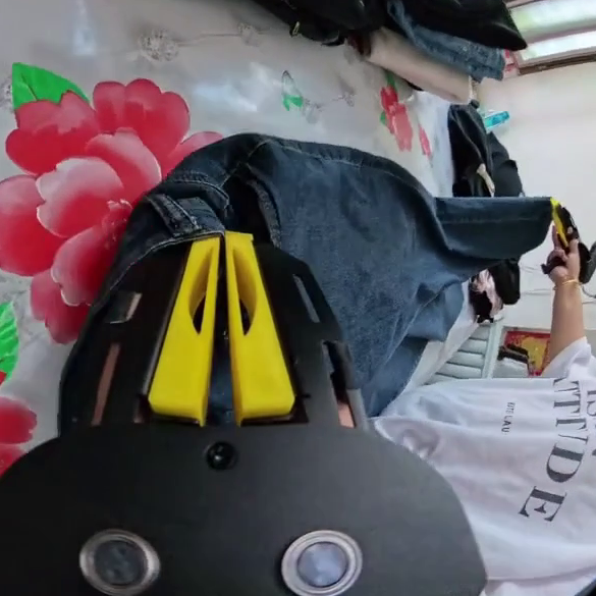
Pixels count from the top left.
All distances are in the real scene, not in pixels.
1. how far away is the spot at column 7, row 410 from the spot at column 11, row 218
I'd say 13.2 cm.
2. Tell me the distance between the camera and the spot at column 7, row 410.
About 12.2 cm from the camera.
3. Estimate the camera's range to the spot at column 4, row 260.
10.8 cm.
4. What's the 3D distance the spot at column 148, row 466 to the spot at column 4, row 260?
Straight line: 16.0 cm.
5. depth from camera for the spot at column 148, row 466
The spot at column 148, row 466 sits about 4.9 cm away.
